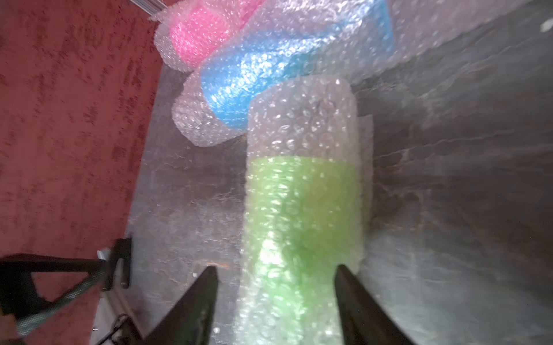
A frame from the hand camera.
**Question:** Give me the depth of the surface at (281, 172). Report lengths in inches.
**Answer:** ~4.7 in

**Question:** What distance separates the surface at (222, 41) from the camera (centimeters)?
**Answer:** ~25.2 cm

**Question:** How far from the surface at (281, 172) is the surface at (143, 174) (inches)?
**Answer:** ~20.0 in

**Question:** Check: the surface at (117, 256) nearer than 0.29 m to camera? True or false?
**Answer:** false

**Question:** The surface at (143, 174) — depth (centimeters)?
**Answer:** ~50.0 cm

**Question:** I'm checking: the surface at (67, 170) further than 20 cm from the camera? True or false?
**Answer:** true

